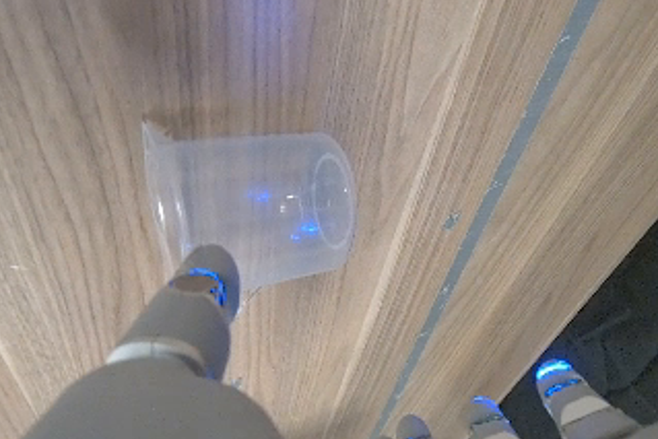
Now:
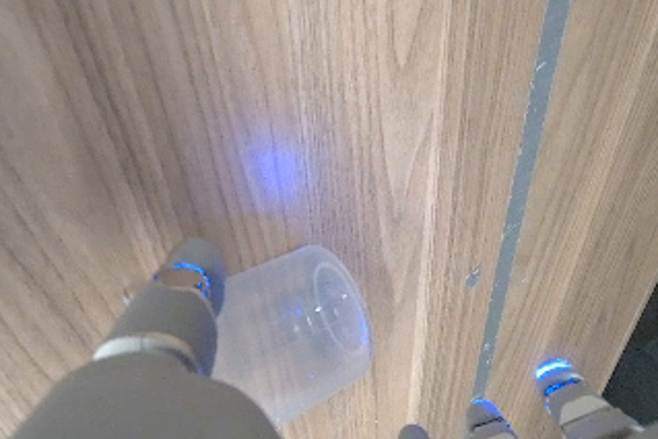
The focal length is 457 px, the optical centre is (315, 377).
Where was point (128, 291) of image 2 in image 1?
[147, 125]
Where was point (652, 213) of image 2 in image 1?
[617, 217]
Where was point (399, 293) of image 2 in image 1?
[384, 211]
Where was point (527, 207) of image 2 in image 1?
[515, 170]
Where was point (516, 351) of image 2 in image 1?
[468, 304]
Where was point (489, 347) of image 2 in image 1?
[447, 291]
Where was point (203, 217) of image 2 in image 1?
[232, 70]
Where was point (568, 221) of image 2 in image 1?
[546, 197]
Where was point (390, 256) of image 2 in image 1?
[387, 173]
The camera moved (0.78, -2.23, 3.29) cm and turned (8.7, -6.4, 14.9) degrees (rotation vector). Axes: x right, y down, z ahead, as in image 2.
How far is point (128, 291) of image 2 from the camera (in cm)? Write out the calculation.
In image 1: (147, 125)
Lens distortion: small, but non-square pixels can throw off triangulation
Depth ~ 21.0 cm
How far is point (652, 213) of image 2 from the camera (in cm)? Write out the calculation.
In image 1: (617, 217)
Lens distortion: small, but non-square pixels can throw off triangulation
Depth ~ 41.4 cm
